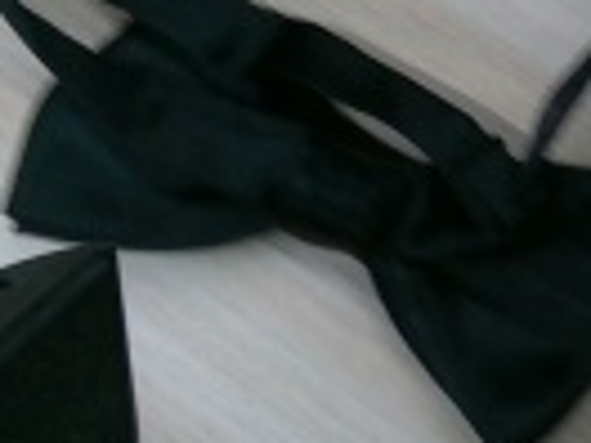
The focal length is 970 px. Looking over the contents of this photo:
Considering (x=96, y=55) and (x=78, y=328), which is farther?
(x=96, y=55)

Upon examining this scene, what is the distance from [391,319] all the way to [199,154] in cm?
4.0

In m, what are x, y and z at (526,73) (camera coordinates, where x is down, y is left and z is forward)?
(-0.025, -0.039, 0.161)

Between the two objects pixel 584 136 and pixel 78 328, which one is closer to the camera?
pixel 78 328

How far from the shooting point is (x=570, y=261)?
0.486 feet

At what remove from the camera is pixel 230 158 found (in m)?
0.159

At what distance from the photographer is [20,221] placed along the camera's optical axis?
0.168 metres

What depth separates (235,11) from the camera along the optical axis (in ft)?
0.551

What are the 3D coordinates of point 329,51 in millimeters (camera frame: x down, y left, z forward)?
(-28, -6, 162)

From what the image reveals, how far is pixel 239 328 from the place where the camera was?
17.0cm

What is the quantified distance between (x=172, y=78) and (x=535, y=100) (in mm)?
60

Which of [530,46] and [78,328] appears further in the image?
[530,46]

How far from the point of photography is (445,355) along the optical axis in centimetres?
14.9

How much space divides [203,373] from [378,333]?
31 mm

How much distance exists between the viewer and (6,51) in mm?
188

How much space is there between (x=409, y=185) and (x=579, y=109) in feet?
0.107

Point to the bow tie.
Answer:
(346,208)

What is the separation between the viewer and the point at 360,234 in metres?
0.153
